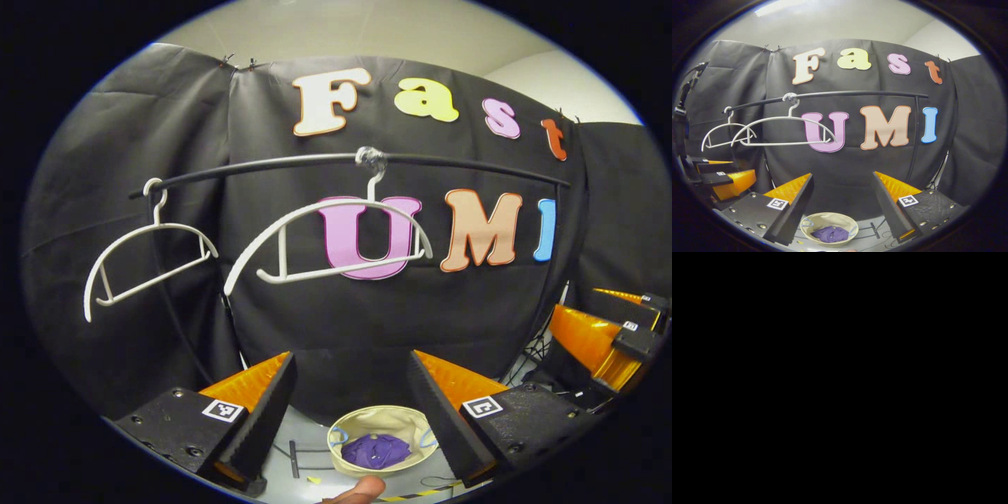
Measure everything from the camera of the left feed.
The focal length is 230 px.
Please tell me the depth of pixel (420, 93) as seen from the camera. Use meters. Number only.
0.539
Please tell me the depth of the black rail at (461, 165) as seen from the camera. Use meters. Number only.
0.286
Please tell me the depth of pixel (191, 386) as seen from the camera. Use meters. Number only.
0.465
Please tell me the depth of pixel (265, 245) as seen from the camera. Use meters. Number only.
0.659
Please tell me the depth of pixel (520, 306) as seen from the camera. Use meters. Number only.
0.610
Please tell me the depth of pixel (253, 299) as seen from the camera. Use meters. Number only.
0.697
